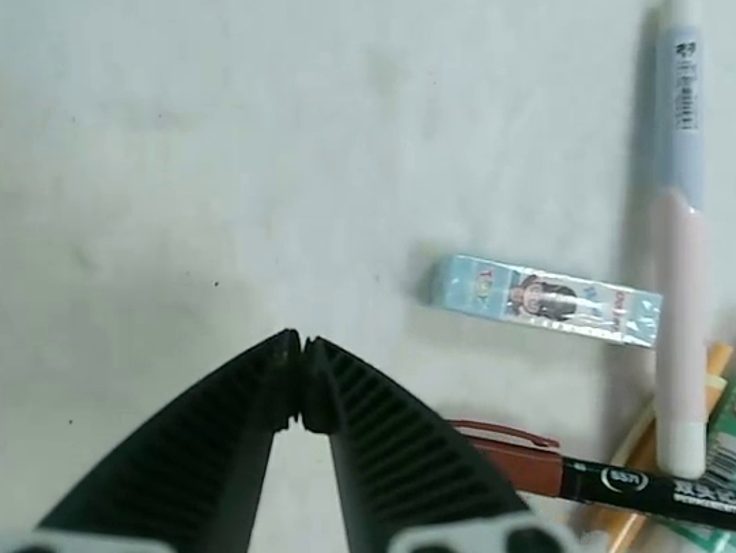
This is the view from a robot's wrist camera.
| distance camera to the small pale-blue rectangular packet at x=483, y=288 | 17.1 cm |
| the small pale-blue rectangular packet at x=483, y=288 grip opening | 1.6 cm |
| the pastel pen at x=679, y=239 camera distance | 17.7 cm |
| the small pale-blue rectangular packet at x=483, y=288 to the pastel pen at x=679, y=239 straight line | 5.9 cm |
